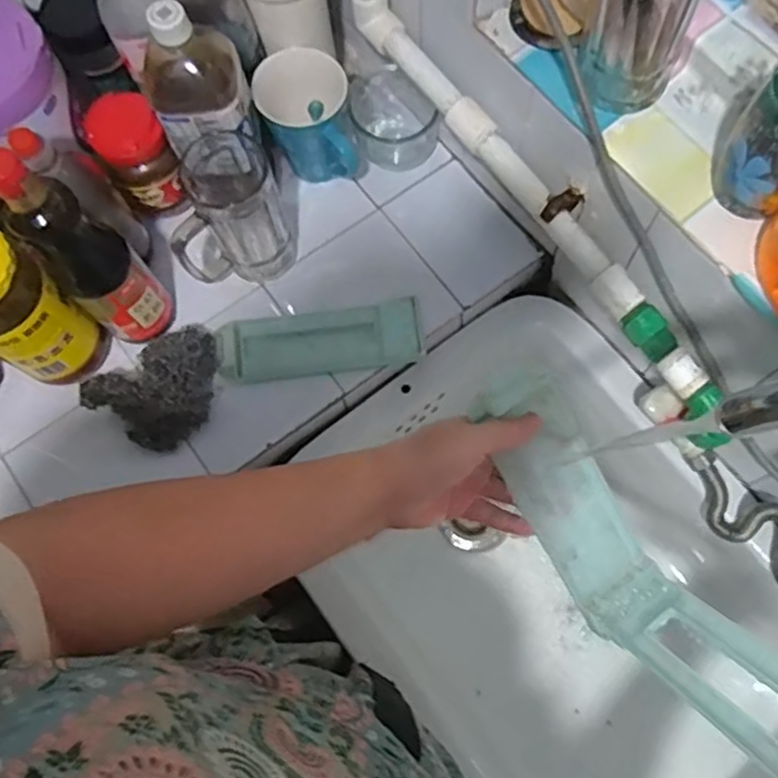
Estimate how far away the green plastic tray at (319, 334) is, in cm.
68.1
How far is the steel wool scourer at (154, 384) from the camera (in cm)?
65.0
